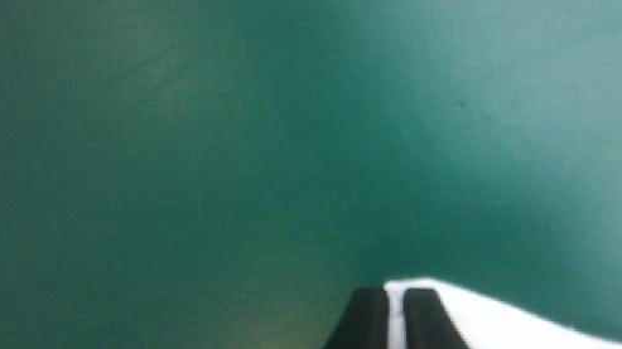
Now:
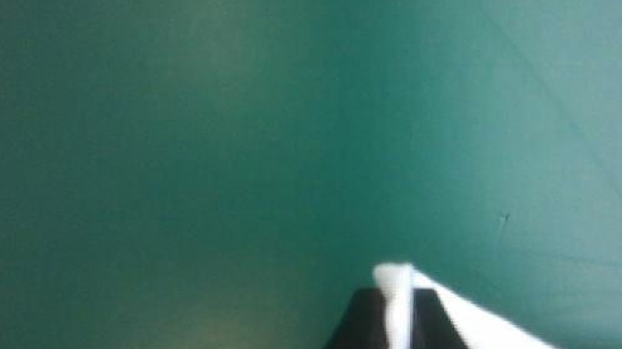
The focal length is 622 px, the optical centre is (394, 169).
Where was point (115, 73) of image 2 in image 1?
out of view
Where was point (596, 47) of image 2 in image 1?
out of view
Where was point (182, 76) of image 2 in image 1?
out of view
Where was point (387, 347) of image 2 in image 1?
moved
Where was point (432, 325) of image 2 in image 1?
on the gripper
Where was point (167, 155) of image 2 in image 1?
out of view
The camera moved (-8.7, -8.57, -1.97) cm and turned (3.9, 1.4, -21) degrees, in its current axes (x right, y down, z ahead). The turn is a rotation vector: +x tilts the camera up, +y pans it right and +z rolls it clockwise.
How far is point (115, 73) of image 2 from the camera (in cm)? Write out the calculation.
Match in image 1: out of view, so can't triangulate
Estimated depth ≈ 23.2 cm
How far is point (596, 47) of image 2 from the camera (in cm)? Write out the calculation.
Match in image 1: out of view, so can't triangulate
Estimated depth ≈ 20.7 cm
